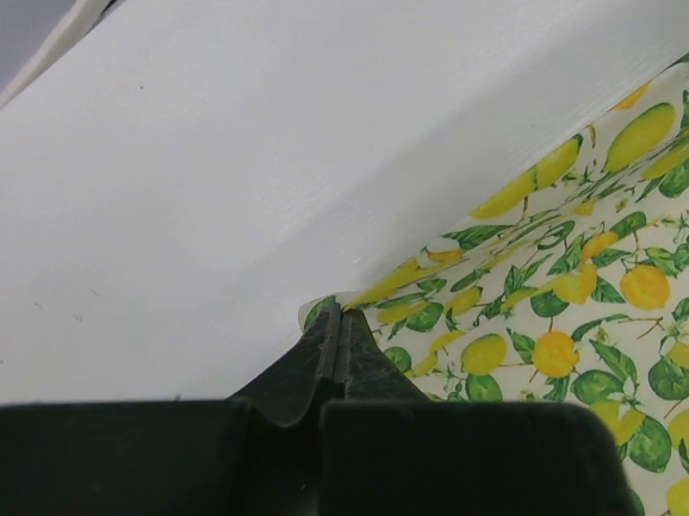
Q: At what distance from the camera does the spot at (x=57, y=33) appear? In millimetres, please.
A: 300 mm
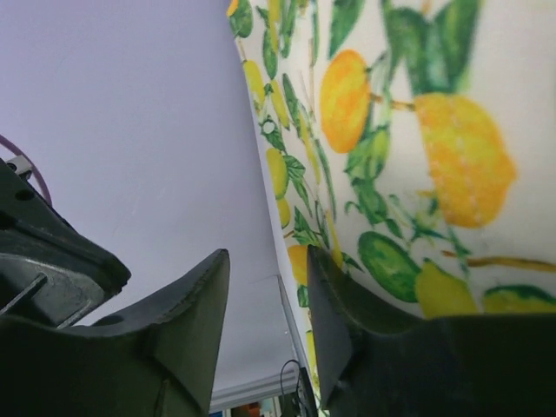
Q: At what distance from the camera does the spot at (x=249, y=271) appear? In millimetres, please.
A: 660 mm
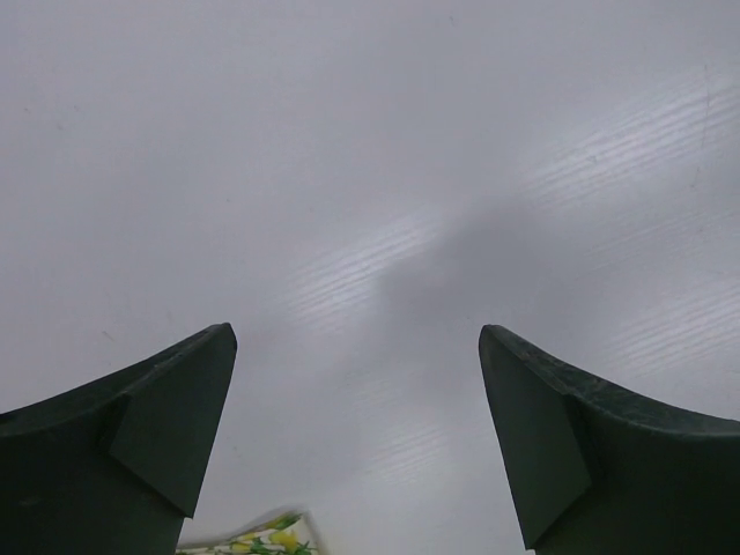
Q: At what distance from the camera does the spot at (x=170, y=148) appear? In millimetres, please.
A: 309 mm
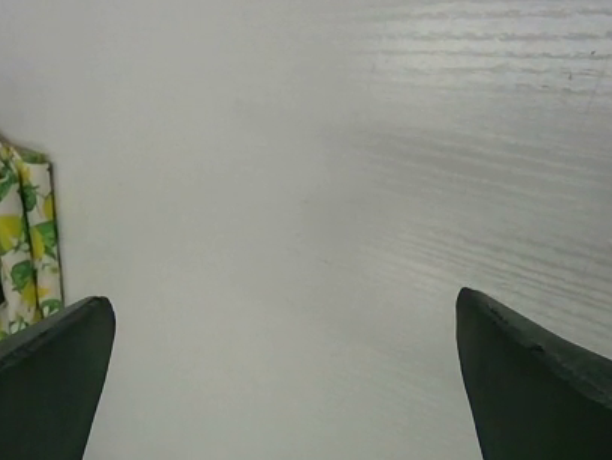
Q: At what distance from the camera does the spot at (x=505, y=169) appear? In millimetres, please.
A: 194 mm
